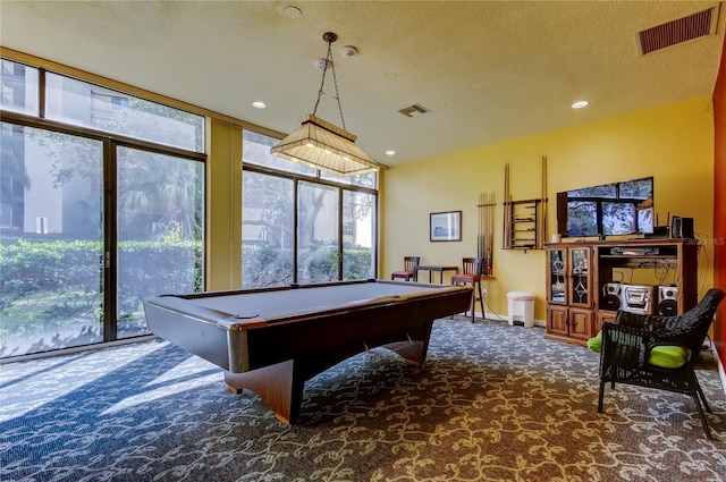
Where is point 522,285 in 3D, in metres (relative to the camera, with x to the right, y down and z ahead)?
(2.53, 0.70, 5.42)

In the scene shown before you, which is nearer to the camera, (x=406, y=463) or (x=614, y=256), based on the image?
(x=406, y=463)

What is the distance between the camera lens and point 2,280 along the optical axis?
3344 millimetres

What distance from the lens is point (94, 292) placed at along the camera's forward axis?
3893mm

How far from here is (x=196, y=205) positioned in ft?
15.5

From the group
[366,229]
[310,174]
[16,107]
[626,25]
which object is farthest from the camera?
[366,229]

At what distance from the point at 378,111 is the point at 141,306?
3901 mm

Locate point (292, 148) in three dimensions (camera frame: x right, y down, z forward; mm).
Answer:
(-603, -791, 2902)

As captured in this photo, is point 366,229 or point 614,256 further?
point 366,229

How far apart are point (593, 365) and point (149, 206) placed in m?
5.32

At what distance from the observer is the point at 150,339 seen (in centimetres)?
424

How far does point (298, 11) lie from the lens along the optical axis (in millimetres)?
2625

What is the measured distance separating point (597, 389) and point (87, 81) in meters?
5.78

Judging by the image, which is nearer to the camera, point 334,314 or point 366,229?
point 334,314

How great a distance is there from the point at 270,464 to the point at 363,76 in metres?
3.46

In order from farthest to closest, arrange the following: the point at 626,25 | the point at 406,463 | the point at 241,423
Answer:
the point at 626,25 → the point at 241,423 → the point at 406,463

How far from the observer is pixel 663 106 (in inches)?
166

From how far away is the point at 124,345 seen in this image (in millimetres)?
4004

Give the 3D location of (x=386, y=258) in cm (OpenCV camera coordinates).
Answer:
(50, 37, 736)

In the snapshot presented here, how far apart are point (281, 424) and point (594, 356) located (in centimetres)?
334

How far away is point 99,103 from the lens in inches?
154

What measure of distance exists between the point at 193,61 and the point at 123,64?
743 mm

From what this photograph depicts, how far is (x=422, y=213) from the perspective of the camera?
6742 millimetres
